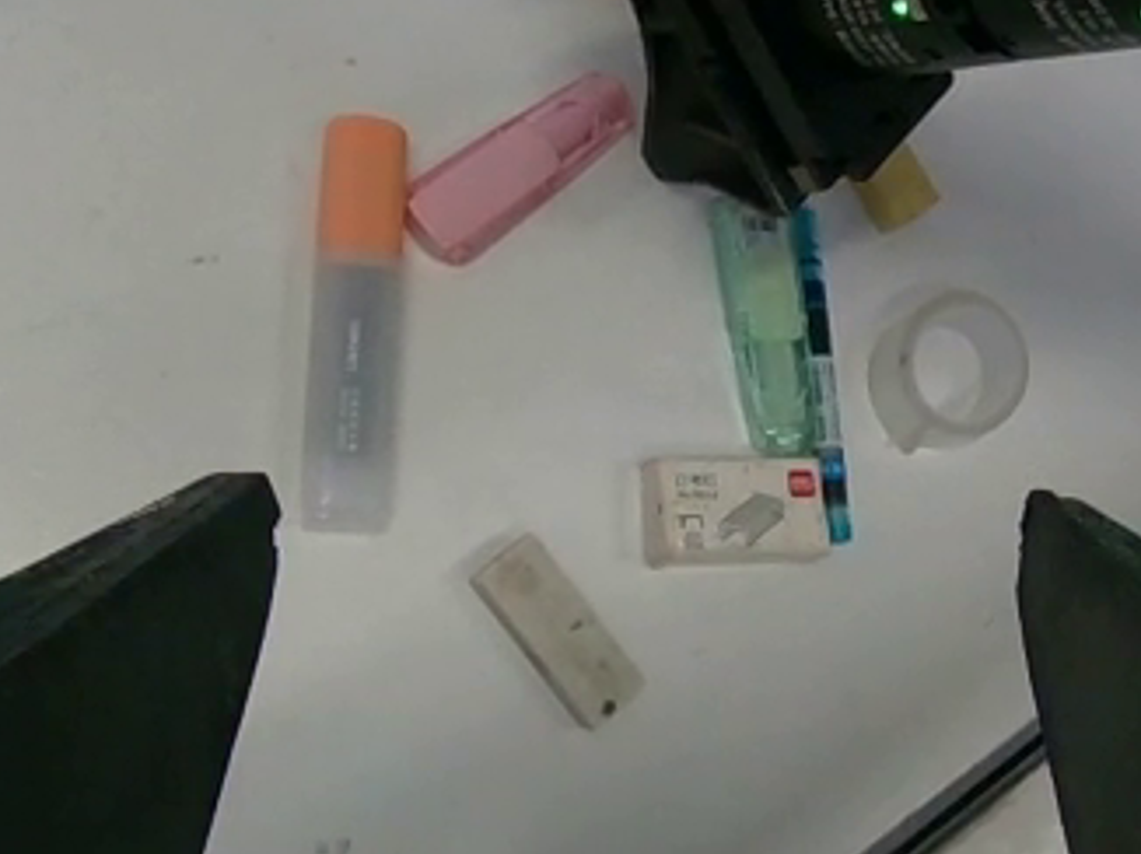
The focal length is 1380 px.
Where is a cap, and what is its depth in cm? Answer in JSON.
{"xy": [362, 155], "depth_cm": 38.5}
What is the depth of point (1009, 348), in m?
0.457
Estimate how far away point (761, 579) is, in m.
0.415
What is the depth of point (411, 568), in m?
0.375
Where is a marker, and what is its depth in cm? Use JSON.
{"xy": [820, 341], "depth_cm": 44.0}
